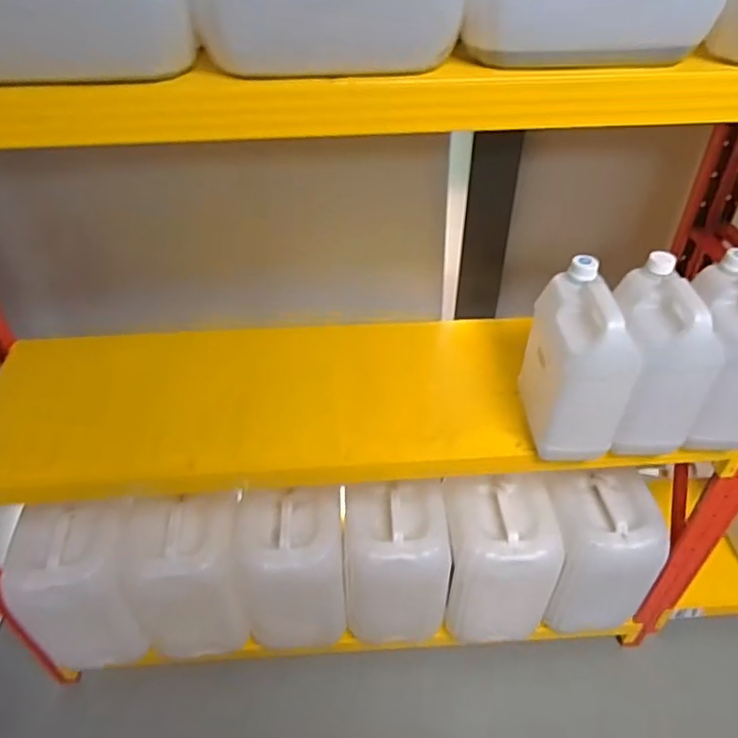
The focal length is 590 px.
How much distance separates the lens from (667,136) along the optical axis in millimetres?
1205

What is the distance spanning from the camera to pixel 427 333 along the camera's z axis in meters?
1.340

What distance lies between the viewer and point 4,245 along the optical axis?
131.9 centimetres

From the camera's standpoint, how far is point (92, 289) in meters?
1.351

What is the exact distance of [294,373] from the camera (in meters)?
1.244

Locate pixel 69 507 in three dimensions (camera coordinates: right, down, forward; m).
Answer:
(-0.652, 0.301, 1.283)

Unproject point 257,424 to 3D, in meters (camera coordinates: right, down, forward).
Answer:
(-0.228, 0.113, 1.202)

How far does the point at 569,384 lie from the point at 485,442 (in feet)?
0.648

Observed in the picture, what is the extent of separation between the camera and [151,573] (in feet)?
4.027

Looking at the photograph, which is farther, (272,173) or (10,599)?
(272,173)

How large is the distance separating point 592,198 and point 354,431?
0.736m

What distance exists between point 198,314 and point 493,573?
936 mm

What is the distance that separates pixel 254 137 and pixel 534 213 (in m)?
0.635

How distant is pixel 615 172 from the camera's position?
1253 millimetres

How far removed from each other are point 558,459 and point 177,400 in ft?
2.340

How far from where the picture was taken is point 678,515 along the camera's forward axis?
1.405 meters

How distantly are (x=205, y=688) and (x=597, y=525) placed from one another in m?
1.220

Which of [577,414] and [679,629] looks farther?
[679,629]

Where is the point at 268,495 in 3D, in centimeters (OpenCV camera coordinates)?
(-21.7, 27.5, 128.0)

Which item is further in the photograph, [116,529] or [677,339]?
[116,529]

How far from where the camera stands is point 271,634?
1403 millimetres

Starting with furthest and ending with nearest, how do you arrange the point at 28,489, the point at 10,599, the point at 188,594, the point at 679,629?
the point at 679,629 > the point at 188,594 > the point at 10,599 > the point at 28,489

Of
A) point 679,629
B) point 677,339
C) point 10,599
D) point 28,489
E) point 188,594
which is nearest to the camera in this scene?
point 677,339
